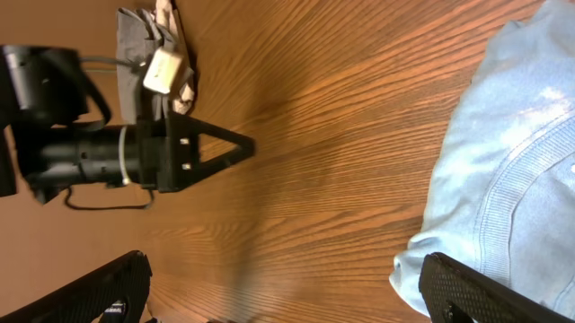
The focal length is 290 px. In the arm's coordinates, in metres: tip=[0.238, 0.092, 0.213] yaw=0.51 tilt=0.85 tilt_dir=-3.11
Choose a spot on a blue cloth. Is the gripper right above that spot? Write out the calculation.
Blue cloth: pixel (499, 214)
Spot straight below the gripper: (454, 193)
Error right in the image ≈ 0.031 m
Error up in the image ≈ -0.010 m
Image right, in the arm's axes = (cos(yaw), sin(yaw)) = (cos(0.51), sin(0.51)) = (0.873, 0.488)
Image up, in the arm's axes = (-sin(yaw), cos(yaw)) = (-0.488, 0.873)
Move = error right × image right + error up × image up = 0.031 × (0.873, 0.488) + (-0.010) × (-0.488, 0.873) = (0.032, 0.006) m
Target = tip + move = (0.238, 0.092) + (0.032, 0.006) = (0.270, 0.098) m
Distance to move = √(0.032² + 0.006²) = 0.033 m
Lined up (within 0.02 m)? 0.033 ≥ 0.02, so no
